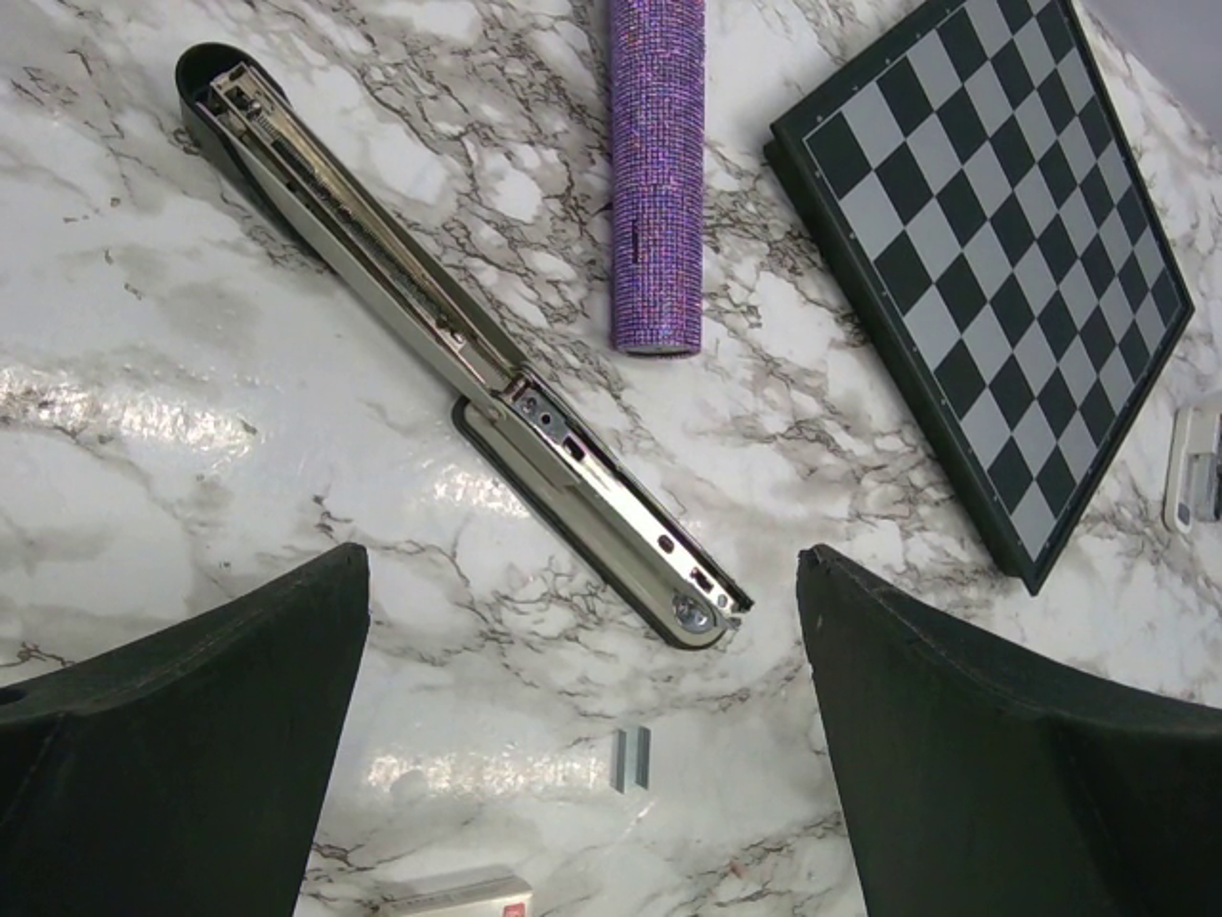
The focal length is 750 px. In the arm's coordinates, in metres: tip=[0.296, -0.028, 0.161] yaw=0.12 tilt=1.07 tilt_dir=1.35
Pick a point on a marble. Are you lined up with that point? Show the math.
Marble: at (214, 419)
Where the gripper would land if lowered vertically: (390, 554)
Error right in the picture ≈ -0.059 m
Error up in the picture ≈ 0.044 m
Picture right, in the arm's axes = (cos(yaw), sin(yaw)) = (cos(0.12), sin(0.12)) = (0.993, 0.120)
Picture up, in the arm's axes = (-sin(yaw), cos(yaw)) = (-0.120, 0.993)
Move = error right × picture right + error up × picture up = -0.059 × (0.993, 0.120) + 0.044 × (-0.120, 0.993) = (-0.064, 0.037) m
New position = tip + move = (0.296, -0.028) + (-0.064, 0.037) = (0.232, 0.009) m
Distance to move = √((-0.064)² + 0.037²) = 0.074 m
Lined up (within 0.02 m)? 0.074 ≥ 0.02, so no
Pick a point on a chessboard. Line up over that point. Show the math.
Chessboard: at (961, 176)
Where the gripper would land if lowered vertically: (390, 554)
Error right in the picture ≈ 0.313 m
Error up in the picture ≈ 0.213 m
Picture right, in the arm's axes = (cos(yaw), sin(yaw)) = (cos(0.12), sin(0.12)) = (0.993, 0.120)
Picture up, in the arm's axes = (-sin(yaw), cos(yaw)) = (-0.120, 0.993)
Move = error right × picture right + error up × picture up = 0.313 × (0.993, 0.120) + 0.213 × (-0.120, 0.993) = (0.285, 0.249) m
New position = tip + move = (0.296, -0.028) + (0.285, 0.249) = (0.581, 0.221) m
Distance to move = √(0.285² + 0.249²) = 0.378 m
Already lined up (within 0.02 m)? 0.378 ≥ 0.02, so no
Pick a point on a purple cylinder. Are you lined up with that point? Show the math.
Purple cylinder: at (655, 33)
Where the gripper would land if lowered vertically: (390, 554)
Error right in the picture ≈ 0.090 m
Error up in the picture ≈ 0.210 m
Picture right, in the arm's axes = (cos(yaw), sin(yaw)) = (cos(0.12), sin(0.12)) = (0.993, 0.120)
Picture up, in the arm's axes = (-sin(yaw), cos(yaw)) = (-0.120, 0.993)
Move = error right × picture right + error up × picture up = 0.090 × (0.993, 0.120) + 0.210 × (-0.120, 0.993) = (0.064, 0.219) m
New position = tip + move = (0.296, -0.028) + (0.064, 0.219) = (0.360, 0.191) m
Distance to move = √(0.064² + 0.219²) = 0.228 m
Lined up (within 0.02 m)? 0.228 ≥ 0.02, so no
